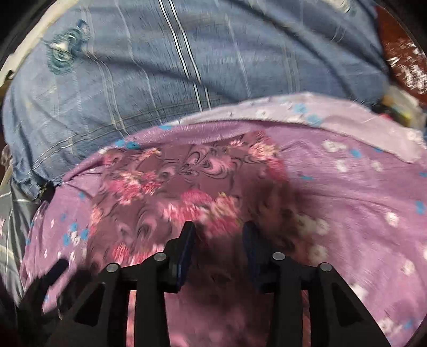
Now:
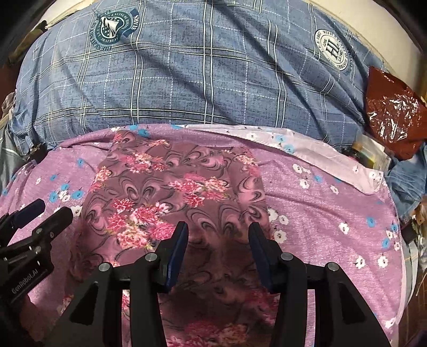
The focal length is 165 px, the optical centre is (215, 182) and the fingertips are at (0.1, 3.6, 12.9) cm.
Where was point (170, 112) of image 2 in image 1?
[157, 111]
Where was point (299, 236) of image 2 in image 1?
[341, 245]
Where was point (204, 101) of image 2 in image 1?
[191, 86]
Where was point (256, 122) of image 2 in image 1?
[265, 92]
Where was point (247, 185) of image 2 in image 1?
[269, 202]
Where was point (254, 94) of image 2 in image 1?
[252, 59]
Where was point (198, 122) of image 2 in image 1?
[193, 112]
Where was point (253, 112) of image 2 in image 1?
[258, 81]
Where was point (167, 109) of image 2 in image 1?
[153, 109]
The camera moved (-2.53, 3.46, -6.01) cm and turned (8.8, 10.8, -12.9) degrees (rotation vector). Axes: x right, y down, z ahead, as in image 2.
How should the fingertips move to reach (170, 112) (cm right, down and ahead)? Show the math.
Match in image 1: (157, 111)
Lens distortion: large, but it mostly cancels out here
Corrected for the turn = (157, 111) rotated by (-8.8, -10.8, 12.9) degrees = (140, 120)
Shift in x = 140 - 170 = -30 px
Pixels from centre = 140 - 215 = -75 px
Depth = (focal length · move right - pixels from centre · move ahead) / shift = (165 · (-2.53) - (-75) · (-6.01)) / (-30) = (-417.45 - 450.75) / (-30) = -868.2 / (-30) = 28.9 cm
Right of the camera ≈ -8.8 cm
Down from the camera ≈ -13.5 cm
Offset = (right, down, depth) - fingertips = (-8.8, -13.5, 28.9) - (0.1, 3.6, 12.9) = (-8.9, -17.1, 16.0) cm
Is that point where the fingertips would close? no
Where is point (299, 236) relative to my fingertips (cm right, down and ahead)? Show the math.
Match in image 1: (341, 245)
Lens distortion: too large to triangulate
Depth by eye ≈ 18.0 cm
Right of the camera ≈ 10.4 cm
Down from the camera ≈ 6.8 cm
Offset = (right, down, depth) - fingertips = (10.4, 6.8, 18.0) - (0.1, 3.6, 12.9) = (10.3, 3.2, 5.1) cm
Is that point where the fingertips would close? no
